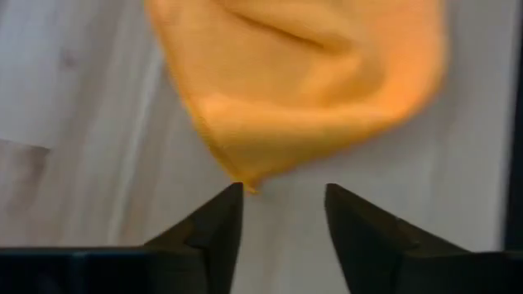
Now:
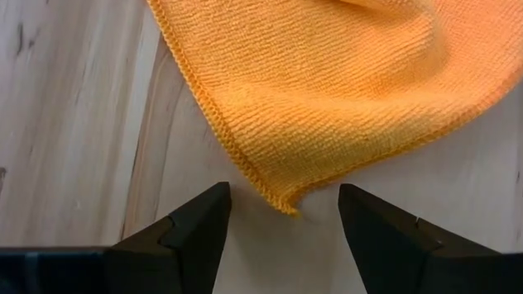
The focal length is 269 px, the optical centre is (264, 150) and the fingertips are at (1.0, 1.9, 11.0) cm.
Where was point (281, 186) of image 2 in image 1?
[247, 172]
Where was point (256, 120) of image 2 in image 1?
[230, 124]
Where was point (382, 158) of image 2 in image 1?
[326, 153]
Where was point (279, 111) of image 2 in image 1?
[248, 117]
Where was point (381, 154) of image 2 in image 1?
[325, 151]
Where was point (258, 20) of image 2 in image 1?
[236, 49]
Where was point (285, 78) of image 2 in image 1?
[254, 93]
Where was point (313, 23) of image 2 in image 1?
[276, 53]
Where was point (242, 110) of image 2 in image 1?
[221, 116]
